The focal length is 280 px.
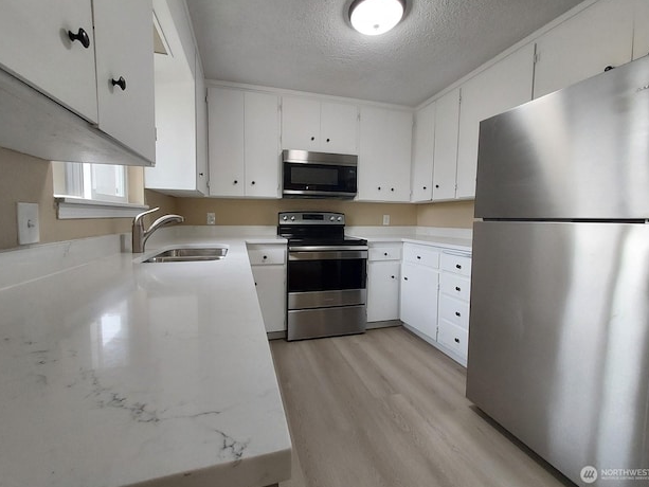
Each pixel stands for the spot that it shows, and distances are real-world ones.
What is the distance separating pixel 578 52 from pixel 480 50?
603mm

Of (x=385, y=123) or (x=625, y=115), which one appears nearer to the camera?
(x=625, y=115)

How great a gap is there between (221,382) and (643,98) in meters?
1.46

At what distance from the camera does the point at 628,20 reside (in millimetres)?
1370

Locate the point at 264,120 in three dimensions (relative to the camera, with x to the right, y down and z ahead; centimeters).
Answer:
(-56, -114, 259)

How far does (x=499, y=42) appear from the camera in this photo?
1.90 metres

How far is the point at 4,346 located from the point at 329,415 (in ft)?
4.82

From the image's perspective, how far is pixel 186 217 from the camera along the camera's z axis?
8.98ft

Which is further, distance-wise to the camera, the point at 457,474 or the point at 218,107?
the point at 218,107

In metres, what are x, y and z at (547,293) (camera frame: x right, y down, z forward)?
(0.95, 0.21, 1.20)

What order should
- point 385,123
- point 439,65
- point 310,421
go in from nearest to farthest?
point 310,421, point 439,65, point 385,123

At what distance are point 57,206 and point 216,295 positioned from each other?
0.70 meters

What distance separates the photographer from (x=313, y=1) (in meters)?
1.56

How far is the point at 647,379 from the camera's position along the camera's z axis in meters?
0.92

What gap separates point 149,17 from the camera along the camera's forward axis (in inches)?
35.9

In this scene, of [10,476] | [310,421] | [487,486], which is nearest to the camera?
[10,476]

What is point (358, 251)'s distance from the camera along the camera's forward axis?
264cm

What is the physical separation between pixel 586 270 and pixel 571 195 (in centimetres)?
30

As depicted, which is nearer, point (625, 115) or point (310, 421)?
point (625, 115)

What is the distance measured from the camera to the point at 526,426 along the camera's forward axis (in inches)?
50.8

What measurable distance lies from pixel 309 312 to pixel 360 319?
1.67ft

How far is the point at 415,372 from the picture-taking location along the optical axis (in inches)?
79.3

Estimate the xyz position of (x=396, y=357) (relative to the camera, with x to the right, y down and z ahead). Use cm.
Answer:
(57, 90, 224)
